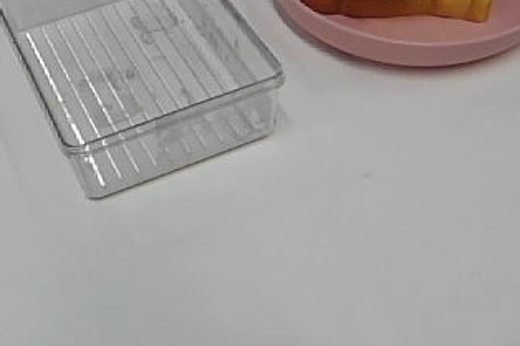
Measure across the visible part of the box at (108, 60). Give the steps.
True size ~ 13.8 cm
Opposite edges: (38, 94), (230, 2)
Size in pixels = sqrt((230 - 38)**2 + (94 - 2)**2) = 213 px
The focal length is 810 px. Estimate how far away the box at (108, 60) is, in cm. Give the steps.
Distance = focal length * true size / size in pixels = 810 * 13.8 / 213 = 52.5 cm
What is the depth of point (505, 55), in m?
0.540
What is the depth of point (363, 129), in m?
0.501
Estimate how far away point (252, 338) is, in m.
0.408
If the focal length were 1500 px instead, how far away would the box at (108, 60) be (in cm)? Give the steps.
Distance = focal length * true size / size in pixels = 1500 * 13.8 / 213 = 97.2 cm
